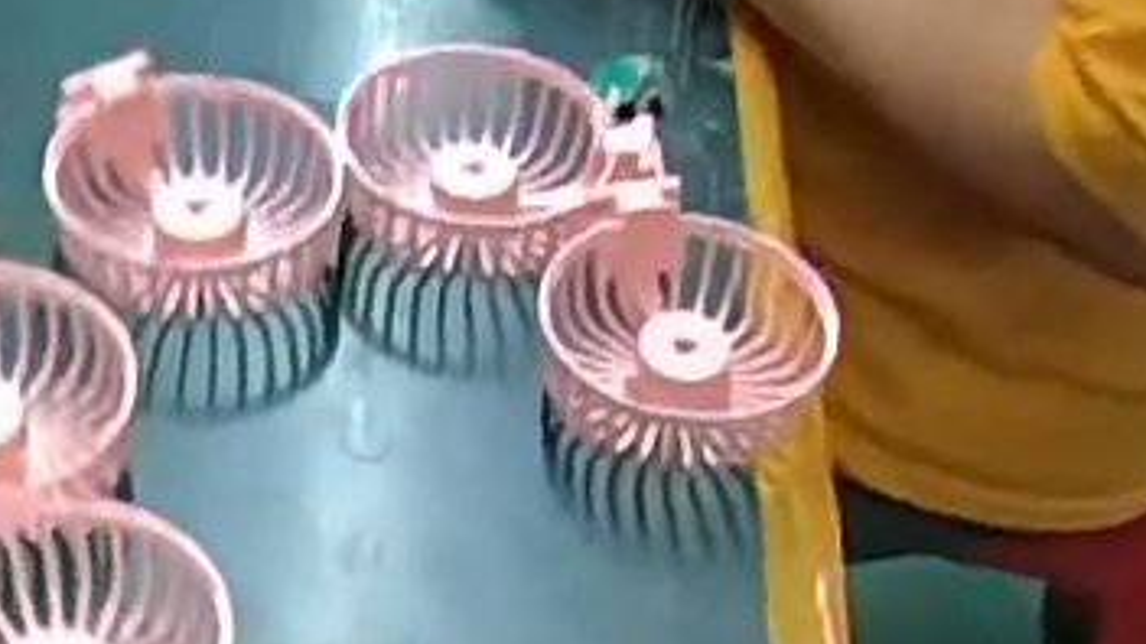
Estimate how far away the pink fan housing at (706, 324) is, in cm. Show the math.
Opposite edges: (540, 335), (840, 335)
Actual size ≈ 9.2 cm
Apparent size = 840 - 540 = 300 px
Focal length ≈ 2020 px
Depth = focal length * actual size / apparent size = 2020 * 9.2 / 300 = 61.9 cm
